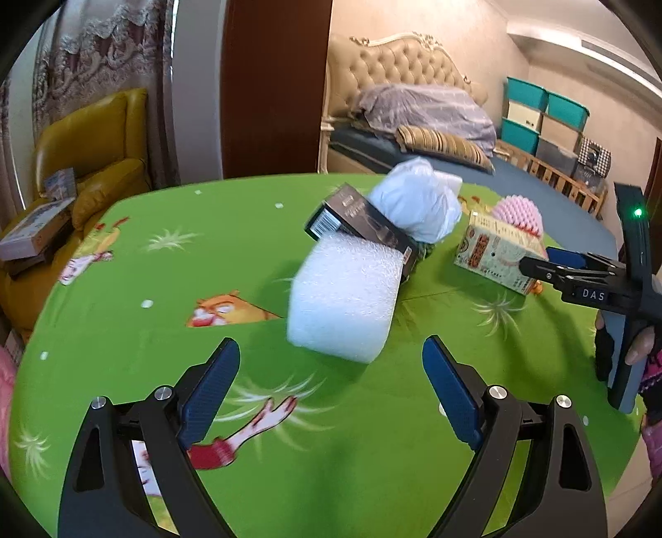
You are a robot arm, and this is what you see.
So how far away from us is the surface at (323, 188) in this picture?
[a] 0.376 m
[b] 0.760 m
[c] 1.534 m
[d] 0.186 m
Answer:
[a] 0.376 m
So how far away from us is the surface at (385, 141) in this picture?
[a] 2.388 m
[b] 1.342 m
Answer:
[b] 1.342 m
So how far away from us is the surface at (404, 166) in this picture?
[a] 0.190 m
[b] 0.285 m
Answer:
[a] 0.190 m
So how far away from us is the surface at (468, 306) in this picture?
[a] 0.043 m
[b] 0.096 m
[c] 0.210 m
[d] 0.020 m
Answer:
[c] 0.210 m
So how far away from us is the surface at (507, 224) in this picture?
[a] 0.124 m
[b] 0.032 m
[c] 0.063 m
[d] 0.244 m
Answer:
[d] 0.244 m
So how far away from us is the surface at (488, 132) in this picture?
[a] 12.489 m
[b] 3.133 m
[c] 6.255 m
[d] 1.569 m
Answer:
[d] 1.569 m
